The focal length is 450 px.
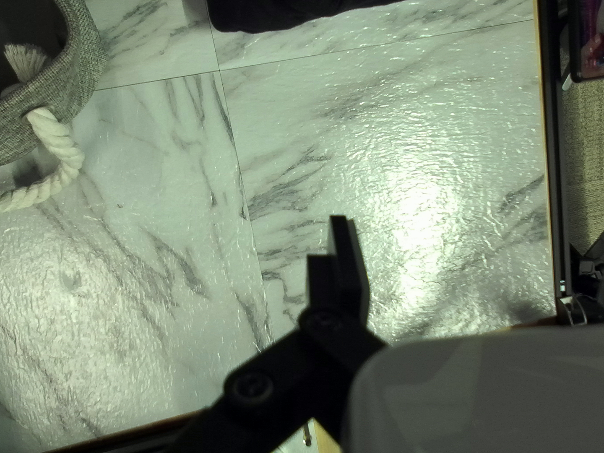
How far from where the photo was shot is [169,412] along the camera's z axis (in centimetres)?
43.2

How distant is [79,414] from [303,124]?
342mm

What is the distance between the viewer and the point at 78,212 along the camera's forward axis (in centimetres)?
38.8

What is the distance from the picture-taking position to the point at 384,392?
0.068m

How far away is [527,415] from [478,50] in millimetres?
451

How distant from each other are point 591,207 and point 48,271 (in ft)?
5.425

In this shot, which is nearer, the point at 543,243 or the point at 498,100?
the point at 498,100

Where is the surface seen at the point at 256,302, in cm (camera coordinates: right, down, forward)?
(-4.5, 7.4, 43.4)

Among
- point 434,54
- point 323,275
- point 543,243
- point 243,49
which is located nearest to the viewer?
point 323,275

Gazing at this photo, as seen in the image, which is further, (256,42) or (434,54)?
(434,54)

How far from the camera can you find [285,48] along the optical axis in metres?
0.406

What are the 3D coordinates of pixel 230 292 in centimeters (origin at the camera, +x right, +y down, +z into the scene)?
(-6.8, 6.4, 42.8)

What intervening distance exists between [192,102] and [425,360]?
0.367m

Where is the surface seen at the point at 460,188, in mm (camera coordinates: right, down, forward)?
(160, -38, 462)

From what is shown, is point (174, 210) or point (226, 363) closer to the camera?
point (174, 210)

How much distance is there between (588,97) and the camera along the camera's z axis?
1457mm

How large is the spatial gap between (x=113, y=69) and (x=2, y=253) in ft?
0.601

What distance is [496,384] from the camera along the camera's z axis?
0.068 meters

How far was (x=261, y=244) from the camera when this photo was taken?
427 mm

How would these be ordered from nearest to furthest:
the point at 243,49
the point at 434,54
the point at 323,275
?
the point at 323,275, the point at 243,49, the point at 434,54

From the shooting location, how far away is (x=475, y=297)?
1.588ft

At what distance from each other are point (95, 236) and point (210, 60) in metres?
0.184

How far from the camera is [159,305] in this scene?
41.5cm
